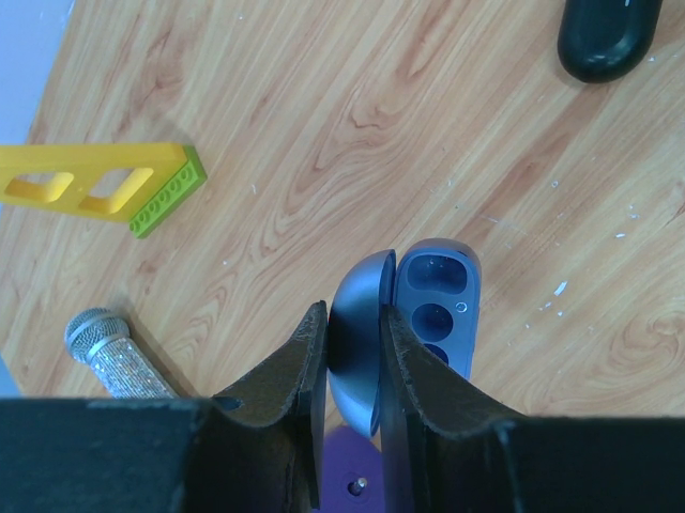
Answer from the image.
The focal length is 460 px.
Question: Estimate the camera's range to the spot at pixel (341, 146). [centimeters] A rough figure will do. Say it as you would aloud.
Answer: thirty centimetres

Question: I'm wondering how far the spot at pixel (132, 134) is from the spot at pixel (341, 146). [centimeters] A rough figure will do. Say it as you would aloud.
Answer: twenty-two centimetres

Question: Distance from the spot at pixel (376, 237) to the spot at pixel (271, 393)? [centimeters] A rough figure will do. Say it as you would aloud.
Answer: twenty-two centimetres

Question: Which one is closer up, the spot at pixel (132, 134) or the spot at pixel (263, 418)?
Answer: the spot at pixel (263, 418)

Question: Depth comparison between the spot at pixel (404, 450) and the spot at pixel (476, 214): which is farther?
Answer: the spot at pixel (476, 214)

